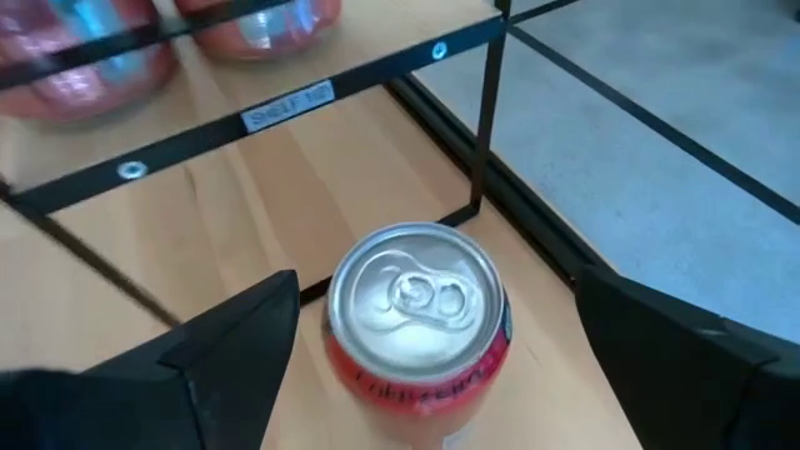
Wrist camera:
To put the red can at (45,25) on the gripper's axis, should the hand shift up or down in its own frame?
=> Move the gripper up.
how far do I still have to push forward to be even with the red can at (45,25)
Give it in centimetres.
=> It's 3.5 cm.
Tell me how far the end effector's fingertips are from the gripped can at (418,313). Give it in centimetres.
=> Something like 1.8 cm.
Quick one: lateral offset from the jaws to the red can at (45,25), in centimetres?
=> 11.4 cm to the left, roughly.
